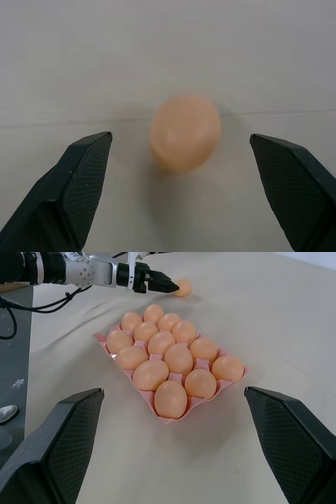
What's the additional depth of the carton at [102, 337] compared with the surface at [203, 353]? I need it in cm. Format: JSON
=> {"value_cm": 7.3}
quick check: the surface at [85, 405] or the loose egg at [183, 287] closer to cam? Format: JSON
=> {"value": "surface at [85, 405]"}
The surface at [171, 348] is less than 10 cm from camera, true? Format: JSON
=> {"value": false}
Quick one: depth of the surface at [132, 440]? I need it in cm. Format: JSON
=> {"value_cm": 25.1}
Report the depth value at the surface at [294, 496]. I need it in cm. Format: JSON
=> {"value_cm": 6.7}
